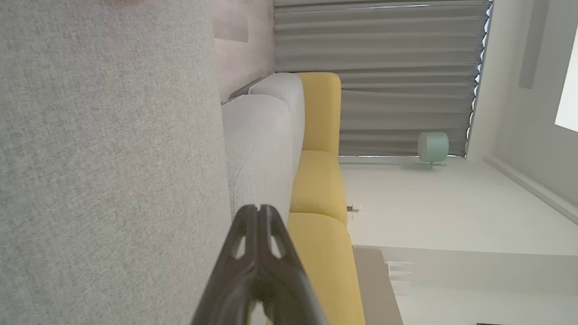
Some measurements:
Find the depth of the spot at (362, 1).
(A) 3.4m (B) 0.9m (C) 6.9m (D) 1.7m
A
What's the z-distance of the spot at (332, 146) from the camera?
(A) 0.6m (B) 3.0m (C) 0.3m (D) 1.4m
B
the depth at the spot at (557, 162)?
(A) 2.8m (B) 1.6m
A
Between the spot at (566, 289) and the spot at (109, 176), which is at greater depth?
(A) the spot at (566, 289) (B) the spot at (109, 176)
A
